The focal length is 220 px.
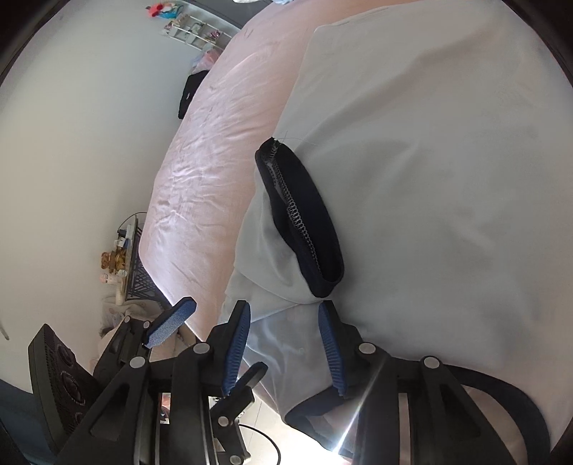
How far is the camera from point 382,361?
0.069 m

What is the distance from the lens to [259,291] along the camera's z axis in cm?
15.0

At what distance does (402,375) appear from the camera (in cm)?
6.5

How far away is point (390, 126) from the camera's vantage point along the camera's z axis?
10.6 cm

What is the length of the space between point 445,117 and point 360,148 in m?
0.057

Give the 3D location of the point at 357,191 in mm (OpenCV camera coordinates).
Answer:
(40, -32, 116)

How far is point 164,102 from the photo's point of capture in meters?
1.428

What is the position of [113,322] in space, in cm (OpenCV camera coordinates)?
(-144.5, 61.7, 134.9)

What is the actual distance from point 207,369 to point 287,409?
0.269 ft

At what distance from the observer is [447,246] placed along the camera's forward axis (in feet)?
0.262

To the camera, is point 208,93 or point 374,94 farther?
point 208,93

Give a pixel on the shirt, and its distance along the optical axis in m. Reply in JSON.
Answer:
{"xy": [430, 179], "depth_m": 0.088}

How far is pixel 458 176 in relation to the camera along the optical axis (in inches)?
3.04

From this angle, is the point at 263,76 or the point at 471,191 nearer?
the point at 471,191

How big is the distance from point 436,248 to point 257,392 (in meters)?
0.171

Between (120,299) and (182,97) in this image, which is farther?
(182,97)

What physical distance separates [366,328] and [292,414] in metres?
0.072

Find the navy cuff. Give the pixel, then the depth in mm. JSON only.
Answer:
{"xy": [304, 222], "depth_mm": 117}

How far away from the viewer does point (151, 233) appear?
0.547 meters
